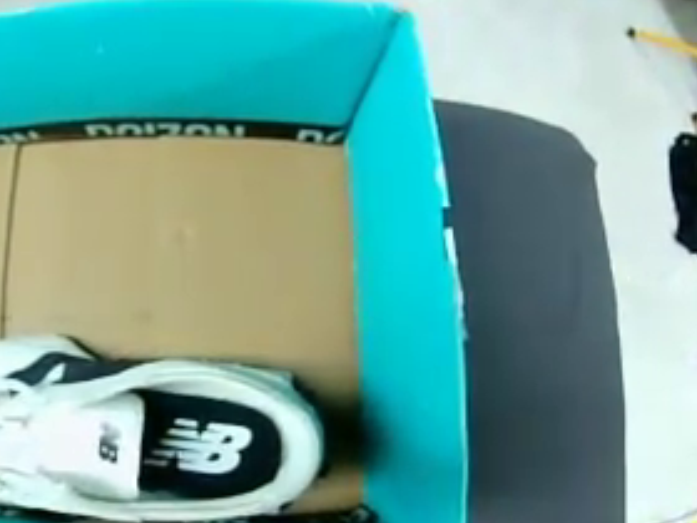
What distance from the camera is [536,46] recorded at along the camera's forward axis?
1.571m

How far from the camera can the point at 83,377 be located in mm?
244

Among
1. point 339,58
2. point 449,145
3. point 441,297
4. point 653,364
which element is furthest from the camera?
point 653,364

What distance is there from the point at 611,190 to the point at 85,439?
1595 millimetres

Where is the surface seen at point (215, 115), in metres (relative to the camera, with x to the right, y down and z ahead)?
(-0.089, -0.105, 0.356)

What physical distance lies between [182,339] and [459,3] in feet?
5.178

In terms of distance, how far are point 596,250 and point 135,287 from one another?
387mm

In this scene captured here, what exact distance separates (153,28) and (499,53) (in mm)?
1472

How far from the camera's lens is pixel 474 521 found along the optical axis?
35.5 centimetres

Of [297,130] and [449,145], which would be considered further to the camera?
[449,145]

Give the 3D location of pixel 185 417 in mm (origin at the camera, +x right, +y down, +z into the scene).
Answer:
(-91, 87, 278)

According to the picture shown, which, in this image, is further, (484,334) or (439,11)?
(439,11)

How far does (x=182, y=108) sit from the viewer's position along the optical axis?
0.342 meters

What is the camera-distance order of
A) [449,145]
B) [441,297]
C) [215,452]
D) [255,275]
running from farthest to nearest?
[449,145]
[255,275]
[215,452]
[441,297]

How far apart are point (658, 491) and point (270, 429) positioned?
148.9 cm

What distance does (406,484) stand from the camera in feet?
0.860

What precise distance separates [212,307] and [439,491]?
0.197 meters

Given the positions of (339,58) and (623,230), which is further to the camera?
(623,230)

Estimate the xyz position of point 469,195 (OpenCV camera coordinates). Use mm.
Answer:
(98, -55, 418)

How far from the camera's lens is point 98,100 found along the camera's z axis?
12.50 inches

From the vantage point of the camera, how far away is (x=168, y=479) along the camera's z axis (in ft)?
0.873

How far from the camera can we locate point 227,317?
34.7 centimetres

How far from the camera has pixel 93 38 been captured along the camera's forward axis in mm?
262
